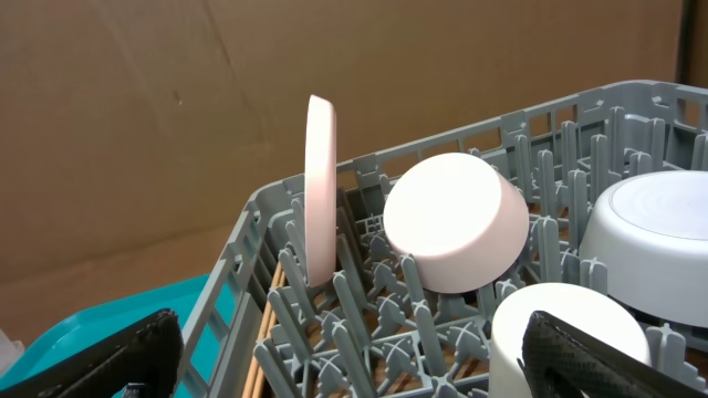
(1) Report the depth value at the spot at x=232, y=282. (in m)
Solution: 0.327
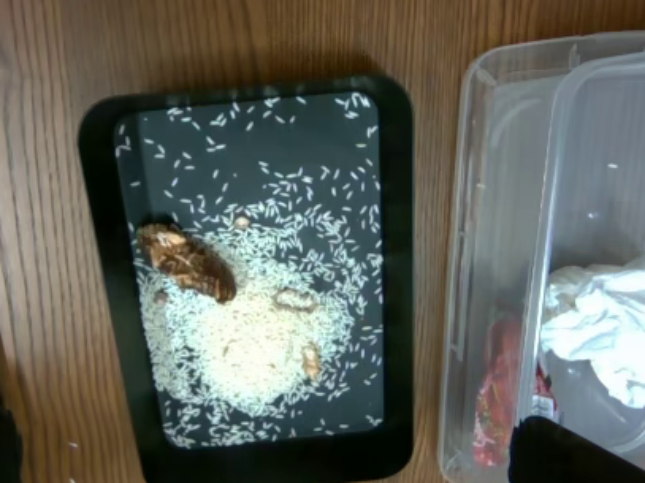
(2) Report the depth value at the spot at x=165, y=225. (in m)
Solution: 0.323
